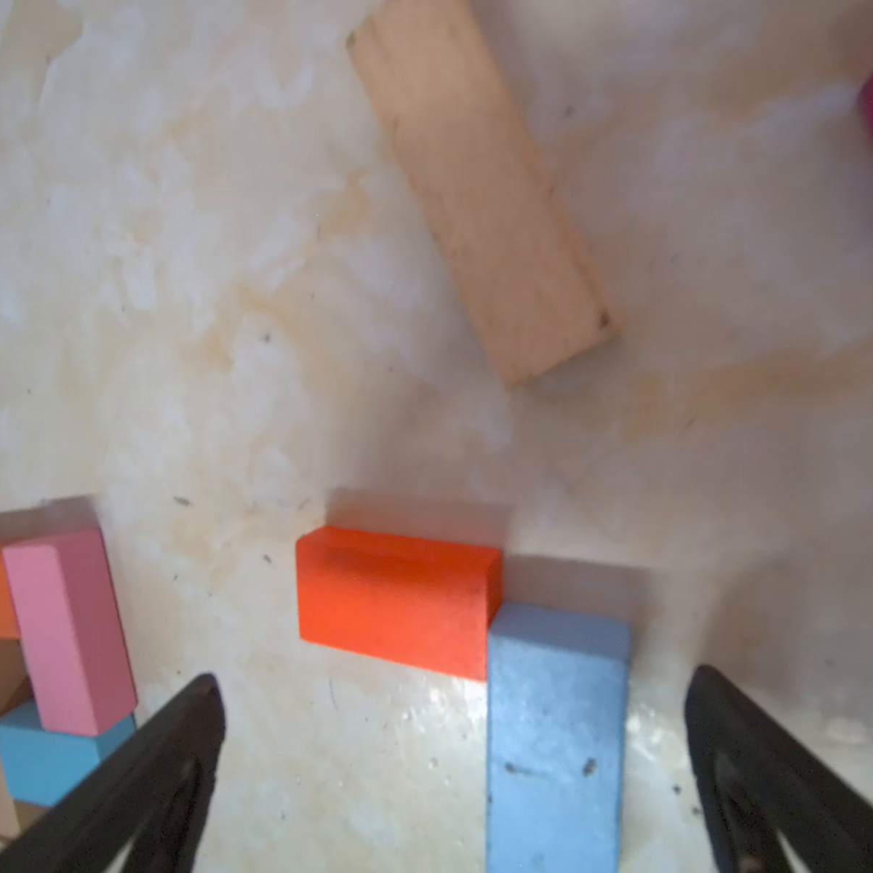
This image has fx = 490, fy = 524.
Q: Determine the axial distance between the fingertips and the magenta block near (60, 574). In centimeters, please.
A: 5.5 centimeters
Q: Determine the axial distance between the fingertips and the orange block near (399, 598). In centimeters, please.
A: 2.2 centimeters
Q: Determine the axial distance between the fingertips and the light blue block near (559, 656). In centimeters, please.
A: 0.7 centimeters
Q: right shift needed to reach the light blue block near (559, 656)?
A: Yes
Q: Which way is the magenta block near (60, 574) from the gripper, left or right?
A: Left
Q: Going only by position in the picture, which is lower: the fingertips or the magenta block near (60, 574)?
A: The fingertips
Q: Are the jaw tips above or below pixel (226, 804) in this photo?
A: Above
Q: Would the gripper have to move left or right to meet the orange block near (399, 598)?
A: Left
